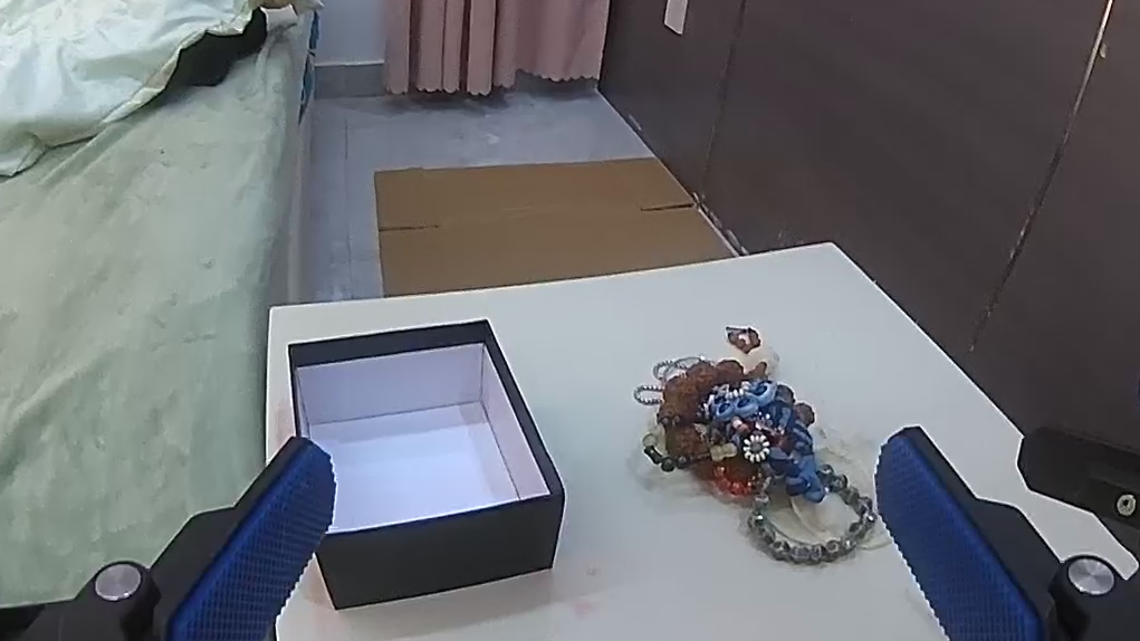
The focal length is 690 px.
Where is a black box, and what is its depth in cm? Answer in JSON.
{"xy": [448, 489], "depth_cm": 32.7}
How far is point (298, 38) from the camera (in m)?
1.007
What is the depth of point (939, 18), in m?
0.843
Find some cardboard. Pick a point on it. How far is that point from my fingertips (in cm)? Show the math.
Where the fingertips would meet: at (605, 418), depth ≈ 13.1 cm
Cardboard: at (472, 227), depth ≈ 138.0 cm
Forward = object depth − fingertip depth = 138.0 − 13.1 = 124.9 cm
Right of the fingertips ≈ -27.1 cm
Down from the fingertips ≈ -6.0 cm
Total distance = √(forward² + right² + down²) = √(124.9² + (-27.1)² + (-6.0)²) = 127.9 cm
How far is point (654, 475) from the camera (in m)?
0.358
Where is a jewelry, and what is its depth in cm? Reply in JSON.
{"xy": [733, 423], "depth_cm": 35.9}
